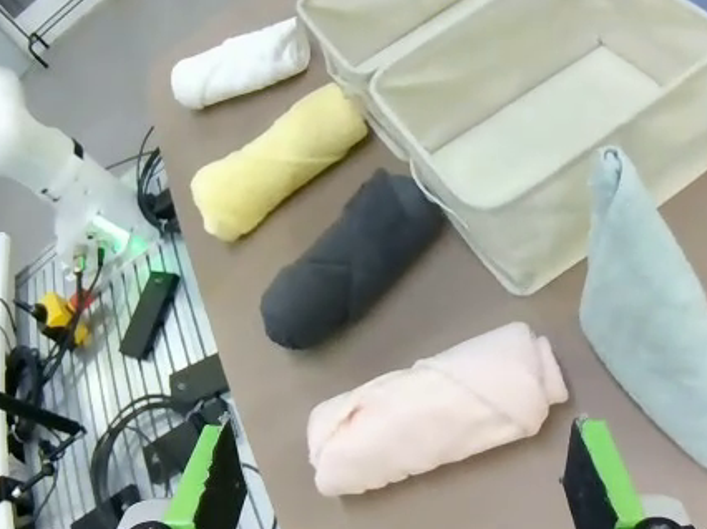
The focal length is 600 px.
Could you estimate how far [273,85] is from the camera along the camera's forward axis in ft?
2.851

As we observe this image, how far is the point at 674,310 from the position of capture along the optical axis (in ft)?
1.166

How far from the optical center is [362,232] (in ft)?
1.864

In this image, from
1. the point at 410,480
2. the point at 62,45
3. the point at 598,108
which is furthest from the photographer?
the point at 62,45

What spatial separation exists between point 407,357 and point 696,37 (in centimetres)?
40.9

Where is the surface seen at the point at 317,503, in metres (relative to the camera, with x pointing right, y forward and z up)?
(-0.035, 0.529, -0.221)

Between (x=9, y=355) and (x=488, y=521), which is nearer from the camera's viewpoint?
(x=488, y=521)

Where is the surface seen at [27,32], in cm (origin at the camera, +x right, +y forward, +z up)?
(-244.6, 379.9, 171.9)

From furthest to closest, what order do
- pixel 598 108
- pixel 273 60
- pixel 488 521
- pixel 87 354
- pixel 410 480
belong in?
pixel 87 354 → pixel 273 60 → pixel 598 108 → pixel 410 480 → pixel 488 521

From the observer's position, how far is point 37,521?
2.775 ft

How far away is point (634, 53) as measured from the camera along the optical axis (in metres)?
0.585

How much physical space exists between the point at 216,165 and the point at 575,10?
1.470 feet

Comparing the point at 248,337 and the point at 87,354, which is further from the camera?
the point at 87,354

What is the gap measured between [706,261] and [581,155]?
0.573 ft

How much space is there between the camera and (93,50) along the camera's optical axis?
3546mm

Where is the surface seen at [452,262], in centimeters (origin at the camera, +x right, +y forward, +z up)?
(9.8, 59.2, 0.2)

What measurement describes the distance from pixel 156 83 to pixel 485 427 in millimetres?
883

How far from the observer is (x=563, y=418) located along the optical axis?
47.2 centimetres

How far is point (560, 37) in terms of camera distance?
2.003 ft

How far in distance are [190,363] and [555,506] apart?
596 mm

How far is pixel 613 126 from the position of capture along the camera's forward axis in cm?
41.8

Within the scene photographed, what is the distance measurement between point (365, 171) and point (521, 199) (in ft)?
0.965

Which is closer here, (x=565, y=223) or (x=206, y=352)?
(x=565, y=223)
